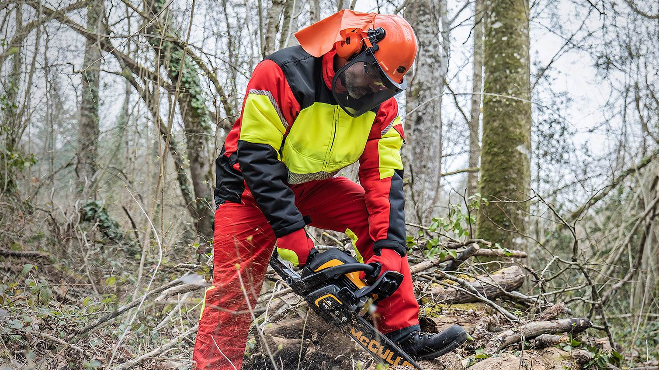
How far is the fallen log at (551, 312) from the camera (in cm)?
393.6
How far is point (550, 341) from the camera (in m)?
3.494
